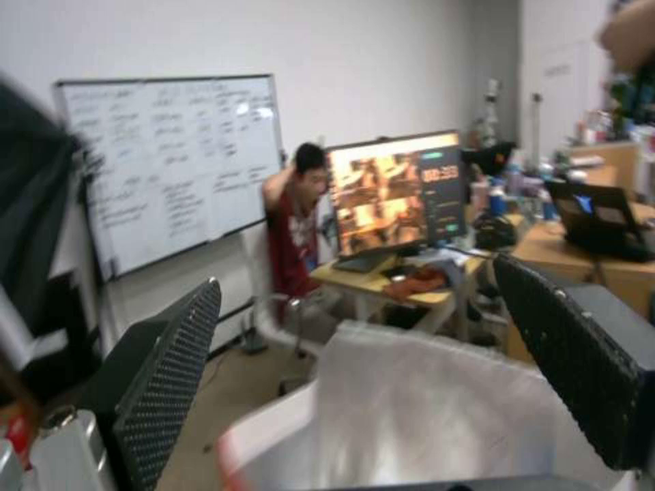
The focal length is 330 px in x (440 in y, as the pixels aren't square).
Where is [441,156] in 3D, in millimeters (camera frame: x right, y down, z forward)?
(487, -296, 1405)

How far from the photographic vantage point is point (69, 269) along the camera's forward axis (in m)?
1.95

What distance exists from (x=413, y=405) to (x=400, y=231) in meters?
1.10

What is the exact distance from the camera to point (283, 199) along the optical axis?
1.80 metres

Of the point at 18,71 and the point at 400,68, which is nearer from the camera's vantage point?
the point at 18,71

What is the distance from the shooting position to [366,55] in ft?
11.41

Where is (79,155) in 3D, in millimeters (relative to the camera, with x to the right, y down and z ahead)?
(-740, -212, 982)

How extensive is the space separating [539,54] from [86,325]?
17.980 feet

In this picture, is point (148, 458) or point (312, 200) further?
point (312, 200)

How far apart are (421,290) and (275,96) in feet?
6.55

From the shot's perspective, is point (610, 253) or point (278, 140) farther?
point (278, 140)

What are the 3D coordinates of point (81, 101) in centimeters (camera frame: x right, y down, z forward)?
(-138.2, -62.7, 184.7)

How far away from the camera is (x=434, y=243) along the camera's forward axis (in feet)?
4.70

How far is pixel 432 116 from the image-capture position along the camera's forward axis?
4.44 m

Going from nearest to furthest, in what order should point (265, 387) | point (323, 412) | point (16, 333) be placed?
point (323, 412)
point (16, 333)
point (265, 387)

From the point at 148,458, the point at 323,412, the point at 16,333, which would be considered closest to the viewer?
the point at 148,458

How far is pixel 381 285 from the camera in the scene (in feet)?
4.51

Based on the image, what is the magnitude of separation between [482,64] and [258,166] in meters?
4.15

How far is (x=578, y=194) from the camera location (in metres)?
1.27

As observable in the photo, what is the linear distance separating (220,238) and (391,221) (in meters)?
1.53

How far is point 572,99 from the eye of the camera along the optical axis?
4217 millimetres

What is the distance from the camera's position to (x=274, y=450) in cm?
36.5

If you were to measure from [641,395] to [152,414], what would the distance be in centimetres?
10.5
